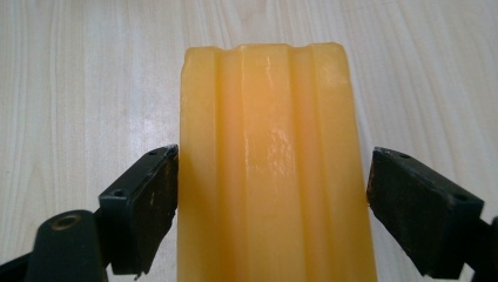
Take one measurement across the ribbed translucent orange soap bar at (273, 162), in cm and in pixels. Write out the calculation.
Real size ~ 6.8 cm
Opposite edges: (180, 162), (359, 162)
Size in the image = 359 - 180 = 179 px
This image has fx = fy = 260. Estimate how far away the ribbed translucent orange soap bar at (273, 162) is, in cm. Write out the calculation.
Distance = focal length * real size / size in the image = 260 * 6.8 / 179 = 9.9 cm
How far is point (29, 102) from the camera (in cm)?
19.9
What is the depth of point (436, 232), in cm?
6.5
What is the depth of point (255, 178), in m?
0.10
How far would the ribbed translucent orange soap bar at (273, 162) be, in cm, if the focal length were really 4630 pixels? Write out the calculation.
Distance = focal length * real size / size in the image = 4630 * 6.8 / 179 = 175.9 cm
